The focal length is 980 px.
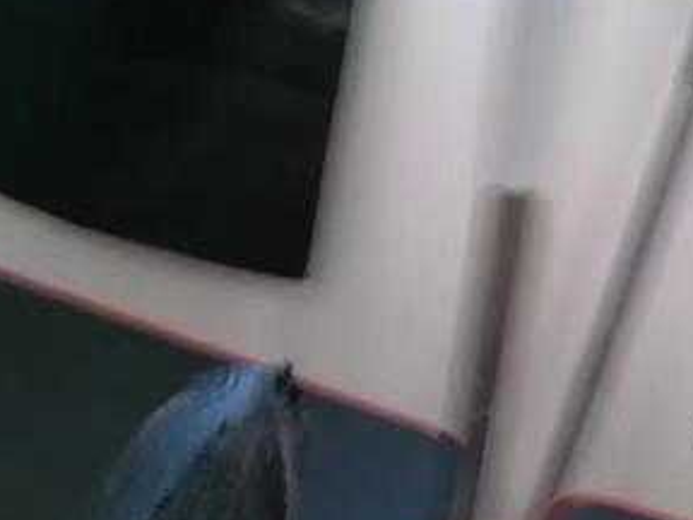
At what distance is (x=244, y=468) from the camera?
0.081 m

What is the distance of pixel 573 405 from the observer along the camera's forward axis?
3.074 ft

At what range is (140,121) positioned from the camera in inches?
35.10

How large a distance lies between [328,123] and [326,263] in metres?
0.155

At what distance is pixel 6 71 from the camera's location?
36.07 inches

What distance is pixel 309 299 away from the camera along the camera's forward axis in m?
0.970

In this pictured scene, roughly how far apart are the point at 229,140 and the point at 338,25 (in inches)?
5.60

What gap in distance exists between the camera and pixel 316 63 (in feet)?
2.721

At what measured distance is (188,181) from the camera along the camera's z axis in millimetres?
902

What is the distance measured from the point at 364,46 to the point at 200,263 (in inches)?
10.22

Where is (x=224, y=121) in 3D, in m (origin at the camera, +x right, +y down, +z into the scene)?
(-0.104, -0.120, 0.870)

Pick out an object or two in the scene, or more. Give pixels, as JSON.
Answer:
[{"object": "handle", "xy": [487, 364]}]

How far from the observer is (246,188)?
2.912 ft

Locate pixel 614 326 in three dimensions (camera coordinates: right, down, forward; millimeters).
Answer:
(246, 61, 878)
